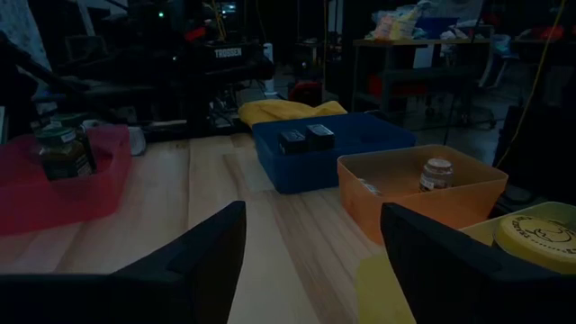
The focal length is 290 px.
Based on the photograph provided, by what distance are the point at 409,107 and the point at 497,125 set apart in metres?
1.005

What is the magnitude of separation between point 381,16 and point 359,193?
12.228 feet

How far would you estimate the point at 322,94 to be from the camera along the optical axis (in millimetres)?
4794

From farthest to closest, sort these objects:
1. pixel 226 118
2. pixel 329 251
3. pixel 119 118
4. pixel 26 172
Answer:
pixel 226 118 > pixel 119 118 > pixel 26 172 > pixel 329 251

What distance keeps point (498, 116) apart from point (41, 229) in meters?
4.235

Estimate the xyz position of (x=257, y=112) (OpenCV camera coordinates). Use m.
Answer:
(-0.075, -0.124, 0.697)

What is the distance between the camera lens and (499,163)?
229.2 centimetres

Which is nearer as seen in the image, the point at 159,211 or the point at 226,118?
the point at 159,211

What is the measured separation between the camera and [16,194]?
0.350 metres

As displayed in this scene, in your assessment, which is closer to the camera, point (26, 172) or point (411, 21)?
point (26, 172)

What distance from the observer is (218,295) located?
77mm

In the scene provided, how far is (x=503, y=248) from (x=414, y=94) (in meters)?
3.749

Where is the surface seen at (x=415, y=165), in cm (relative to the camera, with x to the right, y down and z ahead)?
(19.7, 0.2, 45.5)

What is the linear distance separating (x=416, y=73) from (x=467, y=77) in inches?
26.13

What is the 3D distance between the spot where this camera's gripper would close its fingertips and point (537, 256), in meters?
0.149

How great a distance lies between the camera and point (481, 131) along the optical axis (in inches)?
132.84

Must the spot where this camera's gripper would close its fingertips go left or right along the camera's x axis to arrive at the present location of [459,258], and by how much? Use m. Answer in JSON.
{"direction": "right", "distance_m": 0.028}

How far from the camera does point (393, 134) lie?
0.530 m

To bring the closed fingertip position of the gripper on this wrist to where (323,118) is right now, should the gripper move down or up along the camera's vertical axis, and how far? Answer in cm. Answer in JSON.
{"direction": "up", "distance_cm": 11.4}

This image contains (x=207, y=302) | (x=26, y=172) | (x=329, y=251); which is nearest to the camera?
(x=207, y=302)

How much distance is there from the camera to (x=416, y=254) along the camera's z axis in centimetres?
8.2

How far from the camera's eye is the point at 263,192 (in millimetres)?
452

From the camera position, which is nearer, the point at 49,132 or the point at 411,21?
the point at 49,132

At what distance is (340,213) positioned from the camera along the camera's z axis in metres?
0.396

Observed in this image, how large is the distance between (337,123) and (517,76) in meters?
4.017

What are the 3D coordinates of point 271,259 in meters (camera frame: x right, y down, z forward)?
(-0.020, 0.104, 0.318)

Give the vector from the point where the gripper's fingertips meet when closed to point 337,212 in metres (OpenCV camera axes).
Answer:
(0.054, 0.048, 0.289)
